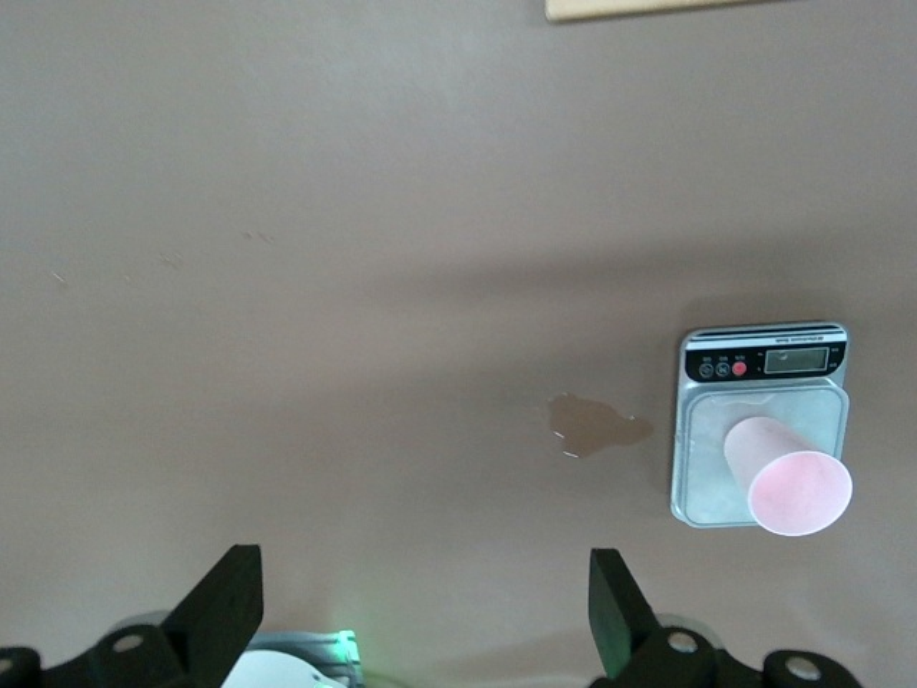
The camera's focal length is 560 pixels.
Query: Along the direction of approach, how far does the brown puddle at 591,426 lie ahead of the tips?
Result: 0.375 metres
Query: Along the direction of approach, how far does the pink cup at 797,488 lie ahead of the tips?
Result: 0.259 metres
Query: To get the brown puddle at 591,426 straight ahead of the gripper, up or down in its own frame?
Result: down
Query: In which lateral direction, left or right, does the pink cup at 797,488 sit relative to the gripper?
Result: right
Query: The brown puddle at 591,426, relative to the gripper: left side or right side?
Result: right
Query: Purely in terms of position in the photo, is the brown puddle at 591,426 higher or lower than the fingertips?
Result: higher
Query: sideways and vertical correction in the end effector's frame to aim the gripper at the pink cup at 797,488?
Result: 0.270 metres to the right, 0.068 metres down
